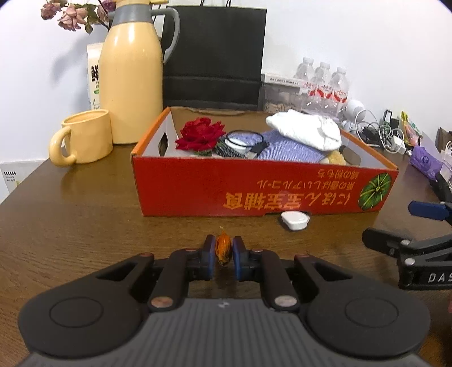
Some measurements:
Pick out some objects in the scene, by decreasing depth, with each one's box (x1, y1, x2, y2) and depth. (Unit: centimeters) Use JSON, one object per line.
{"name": "plastic water bottle", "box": [330, 67, 349, 117], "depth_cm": 55.0}
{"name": "plastic water bottle", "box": [312, 62, 333, 112], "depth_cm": 54.8}
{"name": "plastic water bottle", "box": [294, 57, 316, 108], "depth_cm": 53.8}
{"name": "black paper bag", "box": [161, 6, 266, 110], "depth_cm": 45.0}
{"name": "yellow thermos jug", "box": [99, 0, 180, 144], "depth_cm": 30.7}
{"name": "yellow mug", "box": [49, 109, 113, 167], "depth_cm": 29.1}
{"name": "blue cloth", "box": [230, 130, 328, 163], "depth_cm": 24.7}
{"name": "red rose", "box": [175, 117, 225, 152], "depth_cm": 23.7}
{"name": "white cloth", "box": [266, 109, 342, 151], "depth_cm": 23.1}
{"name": "small white plastic case", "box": [281, 211, 310, 231], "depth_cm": 20.7}
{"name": "red cardboard box", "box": [131, 107, 398, 216], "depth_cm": 19.3}

